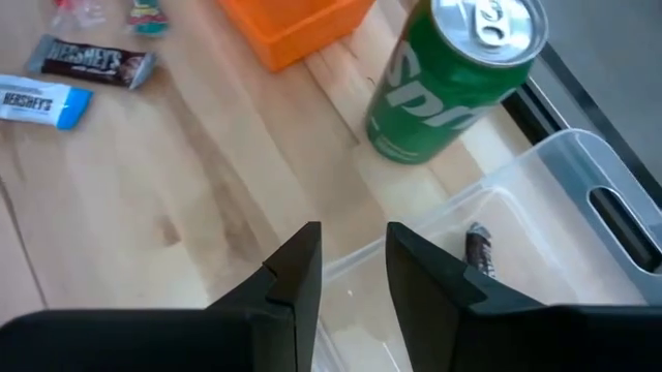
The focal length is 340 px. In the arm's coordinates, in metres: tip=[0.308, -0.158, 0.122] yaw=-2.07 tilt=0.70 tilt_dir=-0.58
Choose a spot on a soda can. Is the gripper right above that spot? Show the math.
Soda can: at (470, 45)
Where the gripper would land: (332, 273)
Error right in the picture ≈ 0.049 m
Error up in the picture ≈ 0.085 m
Picture right, in the arm's axes = (cos(yaw), sin(yaw)) = (cos(-2.07), sin(-2.07)) = (-0.479, -0.878)
Picture up, in the arm's axes = (-sin(yaw), cos(yaw)) = (0.878, -0.479)
Move = error right × picture right + error up × picture up = 0.049 × (-0.479, -0.878) + 0.085 × (0.878, -0.479) = (0.051, -0.084) m
Goal = tip + move = (0.308, -0.158) + (0.051, -0.084) = (0.359, -0.242) m
Distance to move = √(0.051² + (-0.084)²) = 0.098 m
Lined up (within 0.02 m)? 0.098 ≥ 0.02, so no
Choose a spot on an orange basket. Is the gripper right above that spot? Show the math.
Orange basket: at (308, 19)
Where the gripper would land: (332, 273)
Error right in the picture ≈ -0.021 m
Error up in the picture ≈ 0.155 m
Picture right, in the arm's axes = (cos(yaw), sin(yaw)) = (cos(-2.07), sin(-2.07)) = (-0.479, -0.878)
Picture up, in the arm's axes = (-sin(yaw), cos(yaw)) = (0.878, -0.479)
Move = error right × picture right + error up × picture up = -0.021 × (-0.479, -0.878) + 0.155 × (0.878, -0.479) = (0.146, -0.056) m
Goal = tip + move = (0.308, -0.158) + (0.146, -0.056) = (0.454, -0.214) m
Distance to move = √(0.146² + (-0.056)²) = 0.156 m
Lined up (within 0.02 m)? 0.156 ≥ 0.02, so no
